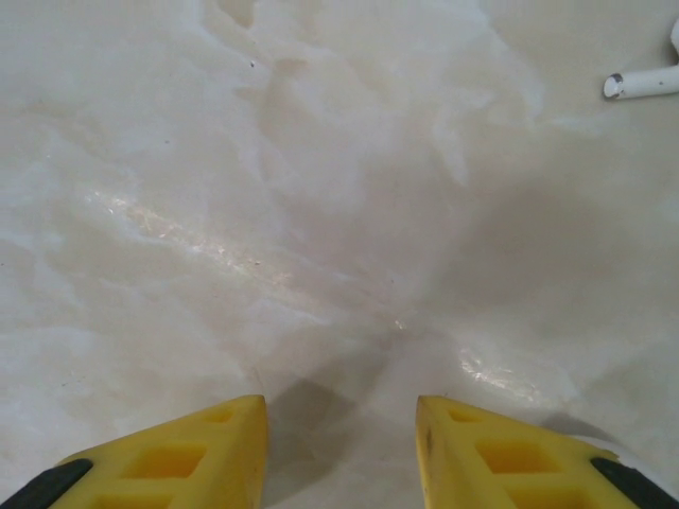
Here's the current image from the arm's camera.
**Question:** What horizontal-and-vertical displacement aligns the gripper with the white stemmed earbud? No need to be exact. Write numbers in words.
**Answer:** eighty millimetres to the right and sixty-seven millimetres up

**Question:** At what distance from the camera does the white stemmed earbud appear? No need to be exact. Write numbers in words.
**Answer:** one hundred six millimetres

